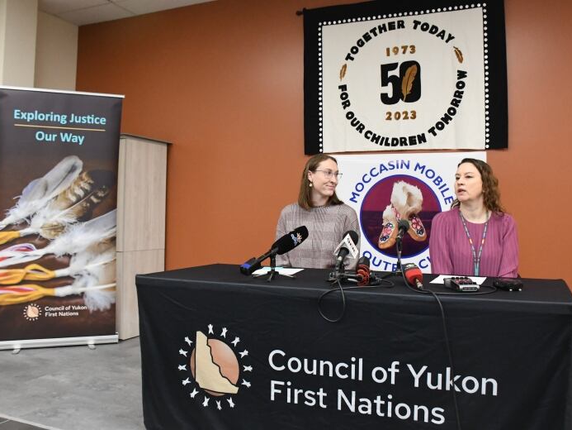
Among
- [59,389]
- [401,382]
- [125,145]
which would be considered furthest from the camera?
[125,145]

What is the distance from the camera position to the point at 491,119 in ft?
11.0

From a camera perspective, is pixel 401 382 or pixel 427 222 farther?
pixel 427 222

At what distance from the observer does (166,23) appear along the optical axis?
14.7 feet

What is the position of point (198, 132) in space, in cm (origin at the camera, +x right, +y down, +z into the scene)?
(-79, -74, 431)

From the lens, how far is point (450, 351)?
4.94ft

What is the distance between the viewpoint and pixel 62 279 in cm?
365

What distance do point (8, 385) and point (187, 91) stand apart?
9.02 ft

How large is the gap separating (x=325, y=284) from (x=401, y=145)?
6.86 ft

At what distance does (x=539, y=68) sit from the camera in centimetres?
330

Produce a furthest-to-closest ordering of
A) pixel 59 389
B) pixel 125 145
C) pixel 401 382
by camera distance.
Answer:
pixel 125 145, pixel 59 389, pixel 401 382

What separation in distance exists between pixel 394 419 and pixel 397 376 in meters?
0.14

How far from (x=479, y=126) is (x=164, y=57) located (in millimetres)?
2883

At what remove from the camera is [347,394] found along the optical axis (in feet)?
5.37

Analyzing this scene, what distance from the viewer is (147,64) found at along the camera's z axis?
4.55 m

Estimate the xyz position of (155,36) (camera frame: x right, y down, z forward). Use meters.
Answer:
(-1.24, -1.69, 4.52)

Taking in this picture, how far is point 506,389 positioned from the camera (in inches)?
57.4

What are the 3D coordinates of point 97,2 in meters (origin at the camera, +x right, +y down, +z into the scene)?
(-1.70, -1.92, 4.30)

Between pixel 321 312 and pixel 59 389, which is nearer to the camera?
pixel 321 312

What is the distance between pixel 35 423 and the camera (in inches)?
89.3

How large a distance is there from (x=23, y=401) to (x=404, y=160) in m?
2.90

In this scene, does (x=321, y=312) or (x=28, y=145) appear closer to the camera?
(x=321, y=312)

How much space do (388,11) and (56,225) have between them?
301 centimetres
